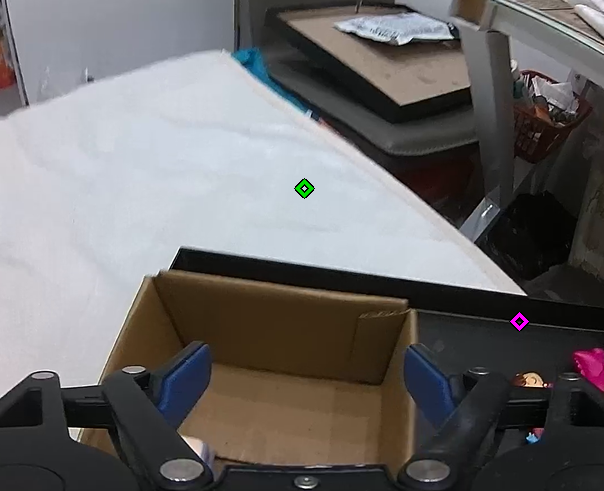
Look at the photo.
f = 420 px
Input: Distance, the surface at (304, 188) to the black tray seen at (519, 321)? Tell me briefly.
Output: I'd say 0.242 m.
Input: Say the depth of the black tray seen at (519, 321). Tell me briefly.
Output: About 0.314 m.
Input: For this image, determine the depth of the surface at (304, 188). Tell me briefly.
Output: Roughly 0.421 m.
